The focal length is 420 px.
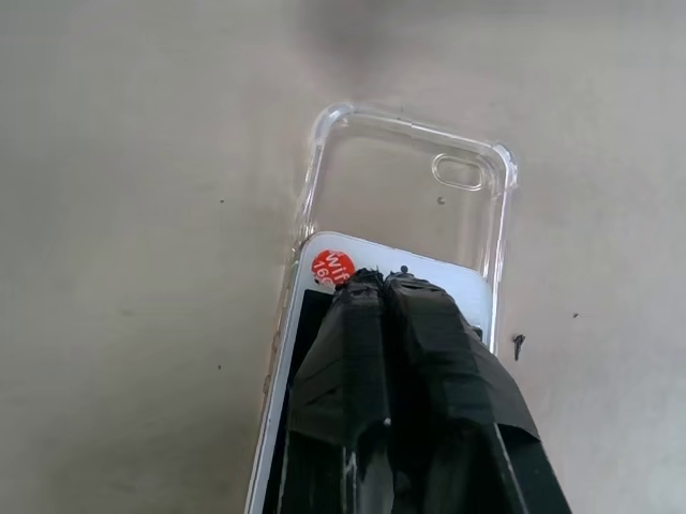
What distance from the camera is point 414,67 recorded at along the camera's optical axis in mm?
125

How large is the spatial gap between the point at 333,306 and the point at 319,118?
0.057 metres

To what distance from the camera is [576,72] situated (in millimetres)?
133

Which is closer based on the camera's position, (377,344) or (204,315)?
(377,344)

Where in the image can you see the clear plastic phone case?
[402,177]

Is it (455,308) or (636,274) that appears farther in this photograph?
(636,274)

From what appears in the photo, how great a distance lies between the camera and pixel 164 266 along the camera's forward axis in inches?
4.28

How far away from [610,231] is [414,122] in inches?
2.67

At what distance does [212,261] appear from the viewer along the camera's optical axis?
110 mm

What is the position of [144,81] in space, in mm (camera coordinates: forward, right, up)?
(115, -53, 48)

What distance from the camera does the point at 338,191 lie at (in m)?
0.117

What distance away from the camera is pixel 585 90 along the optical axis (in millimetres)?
132

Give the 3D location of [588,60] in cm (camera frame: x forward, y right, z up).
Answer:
(13.4, 8.0, 6.3)

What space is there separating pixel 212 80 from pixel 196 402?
0.086 meters

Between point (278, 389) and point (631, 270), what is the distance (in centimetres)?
10.9

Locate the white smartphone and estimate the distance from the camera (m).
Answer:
[450, 281], 0.108 m

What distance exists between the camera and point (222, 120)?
116 mm

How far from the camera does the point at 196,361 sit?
0.106 m

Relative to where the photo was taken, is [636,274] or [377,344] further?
[636,274]
